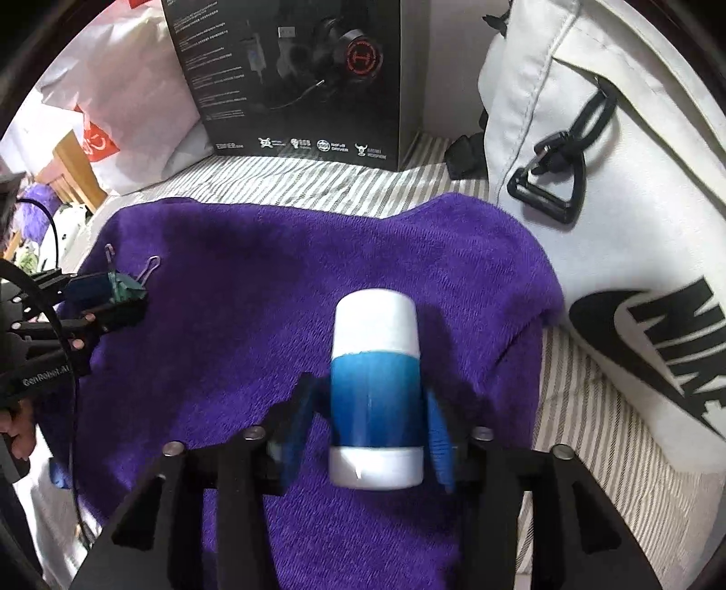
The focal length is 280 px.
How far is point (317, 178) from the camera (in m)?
0.212
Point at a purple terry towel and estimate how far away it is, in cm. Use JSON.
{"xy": [245, 289], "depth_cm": 15.4}
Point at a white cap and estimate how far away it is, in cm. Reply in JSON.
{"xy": [376, 320], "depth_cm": 10.5}
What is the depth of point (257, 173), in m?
0.223
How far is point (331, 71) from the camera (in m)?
0.140
